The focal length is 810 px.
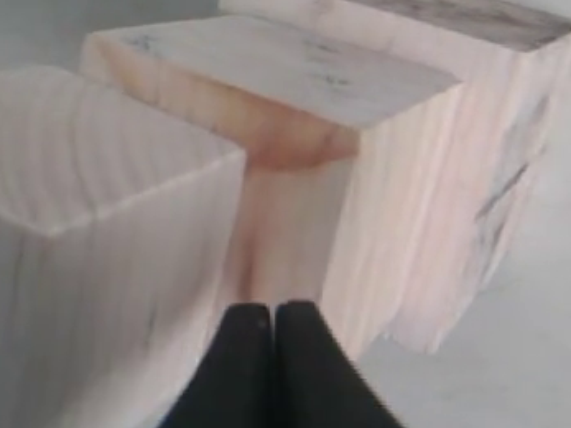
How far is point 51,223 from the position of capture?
10.0 cm

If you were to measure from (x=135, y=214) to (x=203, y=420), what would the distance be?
3.5 cm

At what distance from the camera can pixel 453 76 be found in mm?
183

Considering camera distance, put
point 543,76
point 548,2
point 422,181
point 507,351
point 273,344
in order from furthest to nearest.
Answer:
point 507,351 → point 548,2 → point 543,76 → point 422,181 → point 273,344

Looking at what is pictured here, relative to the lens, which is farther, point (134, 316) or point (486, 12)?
point (486, 12)

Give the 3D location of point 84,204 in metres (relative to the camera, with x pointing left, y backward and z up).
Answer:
(0.026, -0.106, 0.001)

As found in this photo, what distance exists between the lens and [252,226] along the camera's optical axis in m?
0.144

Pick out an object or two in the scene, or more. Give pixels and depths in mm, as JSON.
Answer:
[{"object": "largest cube", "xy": [510, 130], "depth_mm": 188}]

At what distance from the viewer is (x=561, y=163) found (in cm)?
25.5

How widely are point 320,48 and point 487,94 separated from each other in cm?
3.9

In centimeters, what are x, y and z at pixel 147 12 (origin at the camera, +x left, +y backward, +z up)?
(5.4, -31.2, 7.9)

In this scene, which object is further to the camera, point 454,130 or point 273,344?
point 454,130

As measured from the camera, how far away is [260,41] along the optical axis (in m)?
0.175

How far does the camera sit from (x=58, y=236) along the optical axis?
0.099 meters

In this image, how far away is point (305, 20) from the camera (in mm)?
197

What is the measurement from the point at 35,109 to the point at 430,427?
217mm

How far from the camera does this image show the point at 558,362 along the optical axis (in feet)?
0.901

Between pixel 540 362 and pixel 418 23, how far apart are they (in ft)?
0.464
